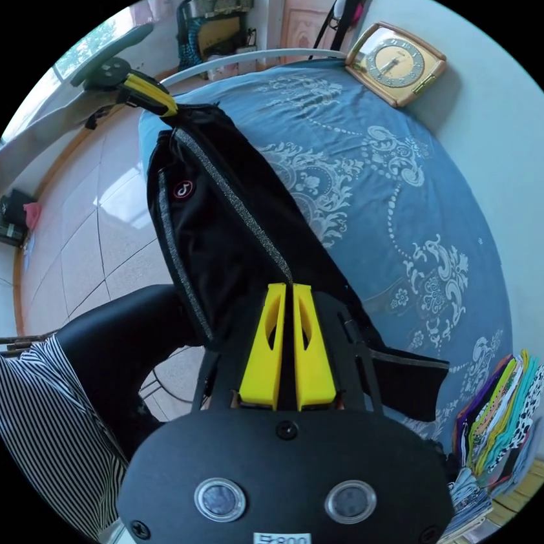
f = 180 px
Question: In terms of distance to the camera, which is greater: the spot at (x=135, y=282) or the spot at (x=286, y=168)? Use a full sentence.
Answer: Between the spot at (x=286, y=168) and the spot at (x=135, y=282), the one that lies farther from the camera is the spot at (x=135, y=282).

Question: Tell me the distance between the spot at (x=432, y=295) and the spot at (x=375, y=298). I need it in mm. Use a full sentence.
Answer: The distance separating the spot at (x=432, y=295) and the spot at (x=375, y=298) is roughly 213 millimetres.

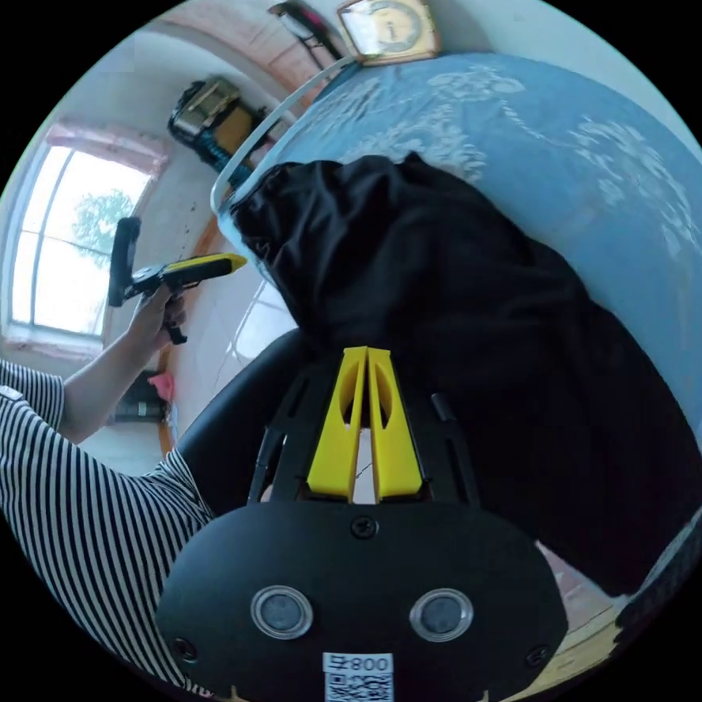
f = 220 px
Question: In terms of distance to the camera, which is greater: the spot at (x=226, y=298) or the spot at (x=323, y=269)? Use a full sentence.
Answer: Between the spot at (x=323, y=269) and the spot at (x=226, y=298), the one that lies farther from the camera is the spot at (x=226, y=298).

Question: Tell me the distance between the spot at (x=481, y=190) and the spot at (x=542, y=289). I need it in mm. Use a full sentence.
Answer: The distance separating the spot at (x=481, y=190) and the spot at (x=542, y=289) is roughly 198 millimetres.

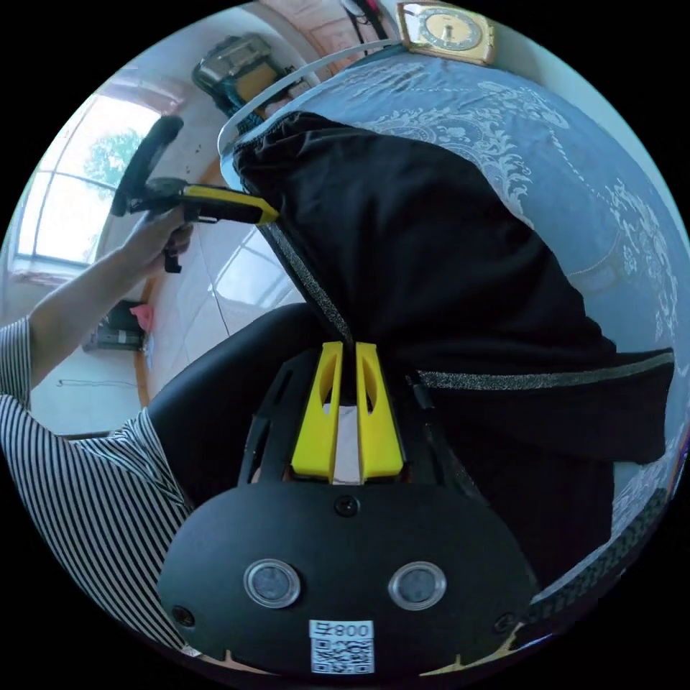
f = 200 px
Question: In terms of distance to the camera, which is greater: the spot at (x=476, y=267) or the spot at (x=209, y=300)? Use a full sentence.
Answer: Between the spot at (x=209, y=300) and the spot at (x=476, y=267), the one that lies farther from the camera is the spot at (x=209, y=300).

Question: Tell me the distance between the spot at (x=476, y=267) and the spot at (x=504, y=384). I need it in mm. Use a full sentence.
Answer: The distance separating the spot at (x=476, y=267) and the spot at (x=504, y=384) is roughly 140 millimetres.

